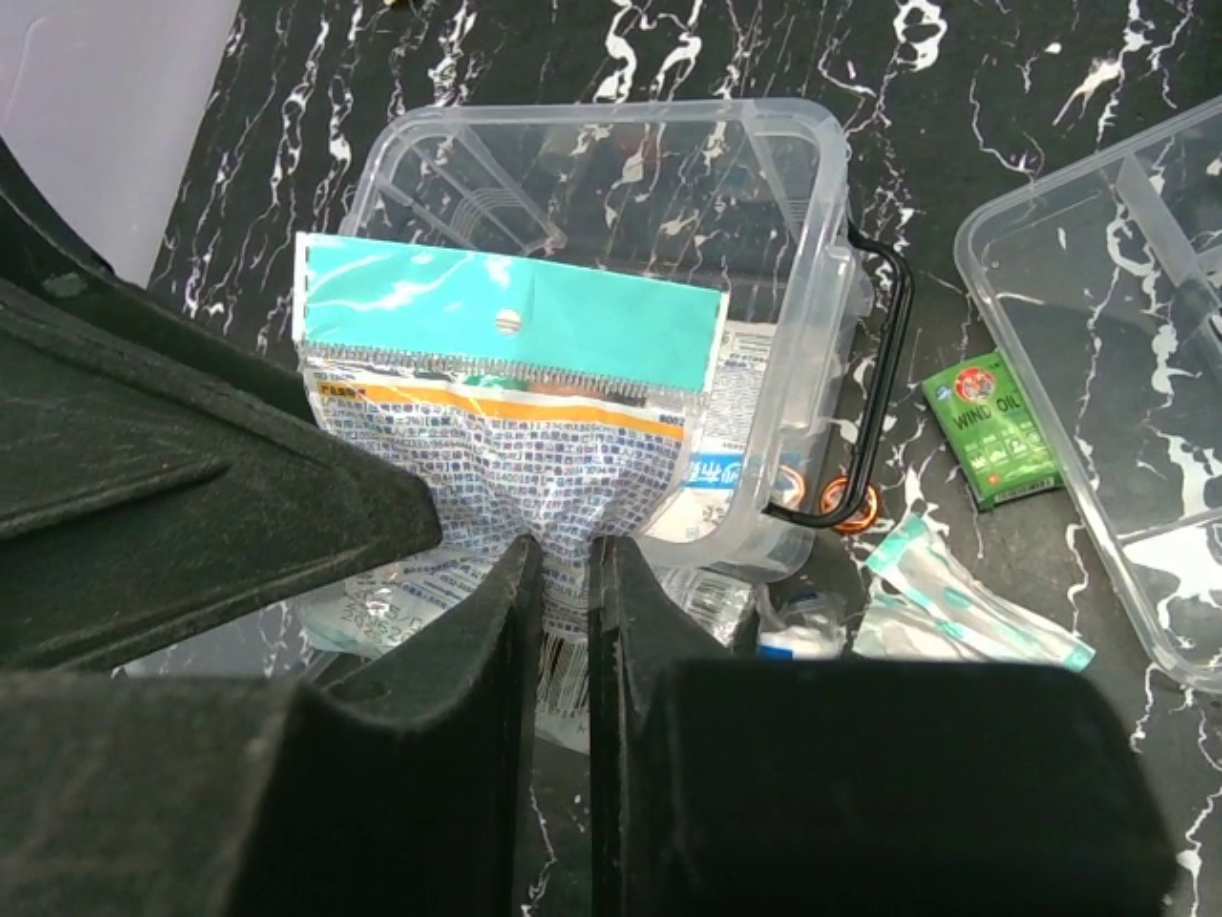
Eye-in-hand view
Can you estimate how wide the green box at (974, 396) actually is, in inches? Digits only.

1.2

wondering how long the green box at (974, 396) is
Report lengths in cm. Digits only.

5.8

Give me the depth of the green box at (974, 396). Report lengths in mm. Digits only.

304

